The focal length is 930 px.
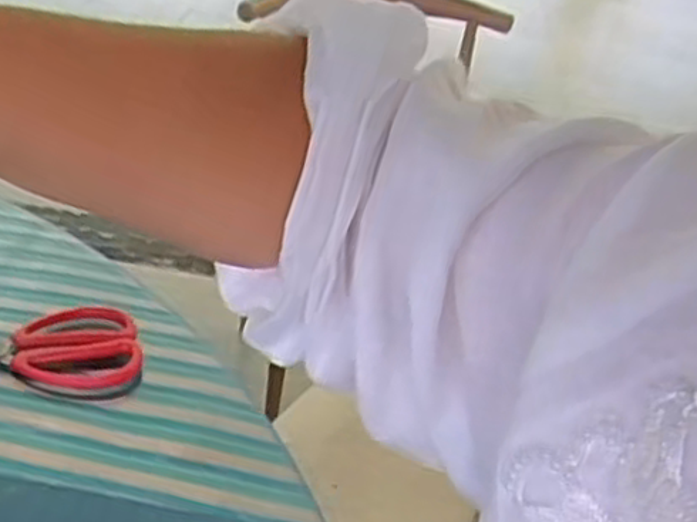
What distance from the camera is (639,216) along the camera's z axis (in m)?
0.277

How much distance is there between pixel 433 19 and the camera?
71.46 inches

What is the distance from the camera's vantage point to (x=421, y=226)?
33.7 centimetres

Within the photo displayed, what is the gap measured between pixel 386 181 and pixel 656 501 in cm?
14.8

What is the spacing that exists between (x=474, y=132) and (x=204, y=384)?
0.377 metres

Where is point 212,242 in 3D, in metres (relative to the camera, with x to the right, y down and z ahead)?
(-0.054, -0.007, 0.368)

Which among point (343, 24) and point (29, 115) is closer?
point (29, 115)

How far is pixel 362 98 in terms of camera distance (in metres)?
0.359

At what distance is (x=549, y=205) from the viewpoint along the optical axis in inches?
12.26

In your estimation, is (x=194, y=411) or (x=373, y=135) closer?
(x=373, y=135)

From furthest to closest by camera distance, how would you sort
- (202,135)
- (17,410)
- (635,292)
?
(17,410), (202,135), (635,292)

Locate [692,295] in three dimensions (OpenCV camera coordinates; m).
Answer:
(0.091, 0.010, 0.253)

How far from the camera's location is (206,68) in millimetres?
336

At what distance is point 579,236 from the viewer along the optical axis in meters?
0.296

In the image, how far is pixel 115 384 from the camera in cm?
62.5

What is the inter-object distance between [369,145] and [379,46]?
39 mm

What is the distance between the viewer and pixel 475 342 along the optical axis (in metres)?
0.327

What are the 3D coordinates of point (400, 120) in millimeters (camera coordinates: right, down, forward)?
(19, -51, 351)

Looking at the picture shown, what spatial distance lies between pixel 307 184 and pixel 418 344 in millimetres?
73

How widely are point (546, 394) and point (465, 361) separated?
0.181ft

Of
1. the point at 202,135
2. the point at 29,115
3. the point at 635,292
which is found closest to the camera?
the point at 635,292

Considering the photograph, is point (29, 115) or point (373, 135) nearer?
point (29, 115)
